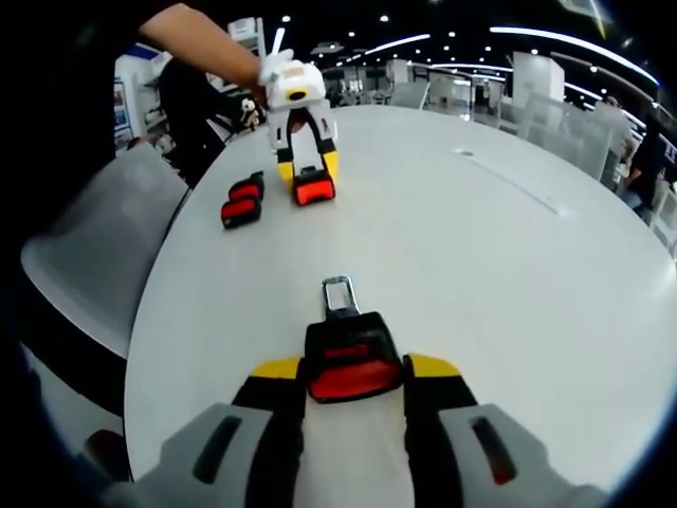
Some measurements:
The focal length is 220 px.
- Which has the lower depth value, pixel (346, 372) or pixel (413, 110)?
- Pixel (346, 372)
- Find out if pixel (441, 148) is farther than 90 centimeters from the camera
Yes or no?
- No
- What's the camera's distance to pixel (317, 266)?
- 19.3 centimeters
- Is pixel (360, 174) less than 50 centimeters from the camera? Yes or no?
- Yes
